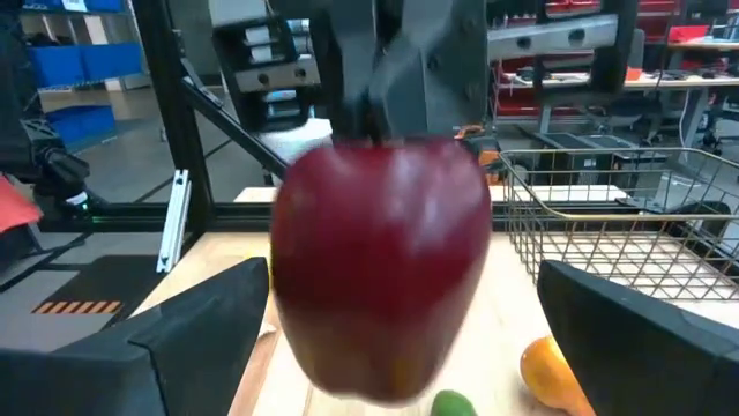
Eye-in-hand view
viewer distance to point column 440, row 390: 13.0 in
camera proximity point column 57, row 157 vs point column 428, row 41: Point column 428, row 41
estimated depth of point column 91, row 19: 145.6 in
